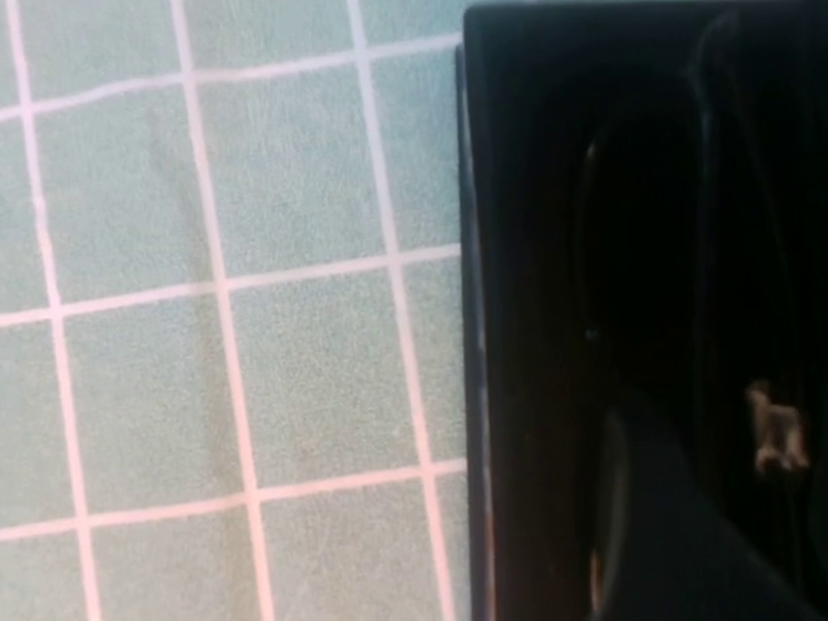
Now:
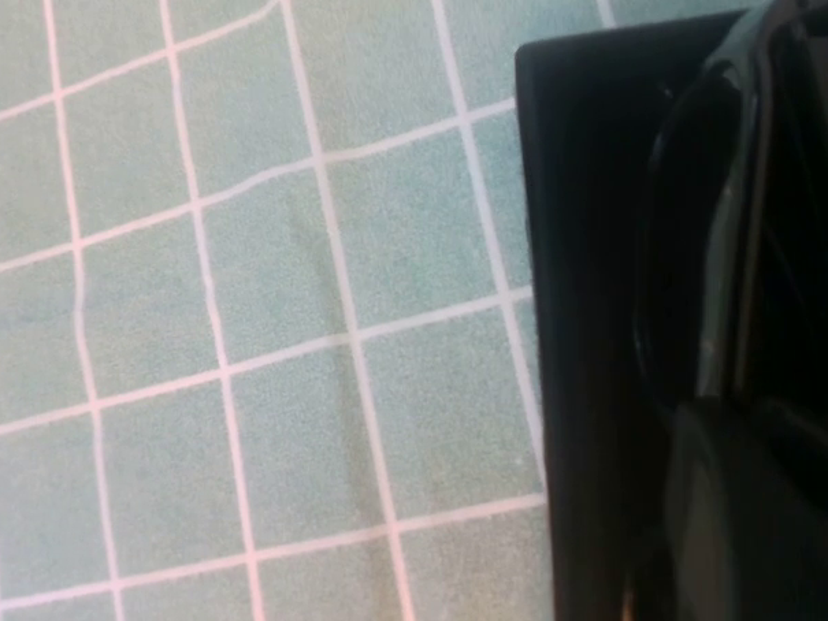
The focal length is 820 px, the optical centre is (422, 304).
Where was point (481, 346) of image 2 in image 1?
[364, 309]
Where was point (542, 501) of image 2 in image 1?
[417, 474]
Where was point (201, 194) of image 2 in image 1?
[35, 98]
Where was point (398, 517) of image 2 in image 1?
[260, 485]
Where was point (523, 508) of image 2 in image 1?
[396, 480]
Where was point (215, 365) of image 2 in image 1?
[44, 303]
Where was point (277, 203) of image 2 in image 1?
[133, 120]
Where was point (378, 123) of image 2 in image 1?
[262, 45]
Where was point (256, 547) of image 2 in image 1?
[89, 512]
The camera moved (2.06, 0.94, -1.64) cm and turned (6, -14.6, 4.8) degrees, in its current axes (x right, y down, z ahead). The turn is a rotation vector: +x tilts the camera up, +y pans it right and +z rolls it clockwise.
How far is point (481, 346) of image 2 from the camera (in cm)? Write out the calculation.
Match in image 1: (364, 309)
Lens distortion: small
With the camera's turn undone = (364, 309) rotated by (-6, 14.6, -4.8) degrees = (579, 392)
Parallax in x = 579 - 481 = 98 px
Pixels from centre = 579 - 422 = 157 px
Depth = (focal length * move right - pixels from centre * move ahead) / parallax = (820 * 2.06 - 157 * (-1.64)) / 98 = (1689.2 - (-257.48)) / 98 = 1946.68 / 98 = 19.9 cm
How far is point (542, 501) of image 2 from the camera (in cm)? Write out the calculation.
Match in image 1: (417, 474)
Lens distortion: small
With the camera's turn undone = (417, 474) rotated by (-6, 14.6, -4.8) degrees = (652, 565)
Parallax in x = 652 - 542 = 110 px
Pixels from centre = 652 - 422 = 230 px
Depth = (focal length * move right - pixels from centre * move ahead) / parallax = (820 * 2.06 - 230 * (-1.64)) / 110 = (1689.2 - (-377.2)) / 110 = 2066.4 / 110 = 18.8 cm
